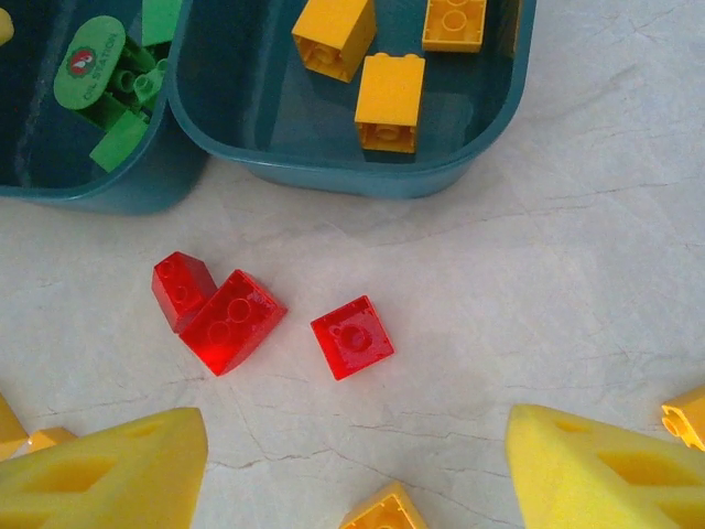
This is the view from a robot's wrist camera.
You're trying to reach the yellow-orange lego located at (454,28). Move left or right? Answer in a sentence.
To bring the tool in line with the yellow-orange lego located at (454,28), nudge it right.
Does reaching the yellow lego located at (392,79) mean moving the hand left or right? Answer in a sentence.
To bring the tool in line with the yellow lego located at (392,79), nudge it right.
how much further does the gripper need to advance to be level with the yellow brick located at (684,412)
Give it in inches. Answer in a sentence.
Along the tool axis, the yellow brick located at (684,412) sits beyond the tool tip by 2.9 inches.
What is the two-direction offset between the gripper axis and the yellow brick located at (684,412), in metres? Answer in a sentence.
The sideways and vertical offset from the gripper's axis to the yellow brick located at (684,412) is 0.146 metres to the right and 0.068 metres down.
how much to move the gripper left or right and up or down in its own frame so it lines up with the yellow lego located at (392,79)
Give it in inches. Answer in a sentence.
To center the yellow lego located at (392,79) on the tool axis, the gripper moves 0.8 inches to the right and 2.4 inches up.
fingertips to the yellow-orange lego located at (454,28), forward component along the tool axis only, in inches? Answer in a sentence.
Projected onto the approach axis, the distance from the fingertips to the yellow-orange lego located at (454,28) comes to 7.9 inches.
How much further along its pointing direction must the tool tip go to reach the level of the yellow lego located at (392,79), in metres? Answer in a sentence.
Projected onto the approach axis, the distance from the fingertips to the yellow lego located at (392,79) comes to 0.173 metres.
